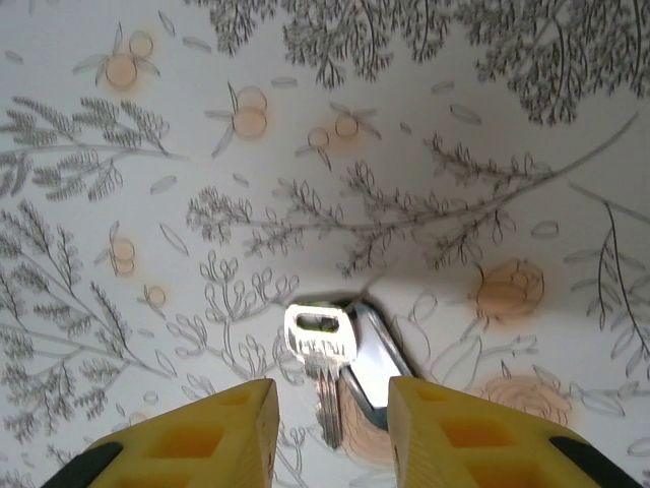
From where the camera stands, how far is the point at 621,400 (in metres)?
0.113

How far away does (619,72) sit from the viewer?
3.90 inches

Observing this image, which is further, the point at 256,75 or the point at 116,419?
the point at 116,419

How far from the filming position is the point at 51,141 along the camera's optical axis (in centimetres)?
14.0

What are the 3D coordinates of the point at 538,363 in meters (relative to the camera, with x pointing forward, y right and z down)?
(0.117, 0.063, 0.035)

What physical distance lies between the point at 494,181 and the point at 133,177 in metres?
0.116

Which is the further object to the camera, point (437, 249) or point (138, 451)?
point (437, 249)

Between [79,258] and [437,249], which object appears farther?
[79,258]

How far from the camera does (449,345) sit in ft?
0.399

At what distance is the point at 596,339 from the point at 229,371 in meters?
0.117

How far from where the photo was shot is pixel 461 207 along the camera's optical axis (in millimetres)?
114

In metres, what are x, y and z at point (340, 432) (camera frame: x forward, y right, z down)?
(0.136, 0.004, 0.065)

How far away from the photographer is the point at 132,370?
0.151m

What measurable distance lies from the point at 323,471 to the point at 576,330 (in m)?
0.096

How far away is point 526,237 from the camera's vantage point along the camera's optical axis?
0.111 m

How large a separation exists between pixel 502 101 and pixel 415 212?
0.124 feet

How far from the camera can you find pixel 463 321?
0.392 ft

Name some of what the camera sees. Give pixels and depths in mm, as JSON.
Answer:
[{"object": "shiny tag", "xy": [378, 374], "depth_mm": 127}, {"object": "loose key", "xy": [323, 351], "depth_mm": 131}]
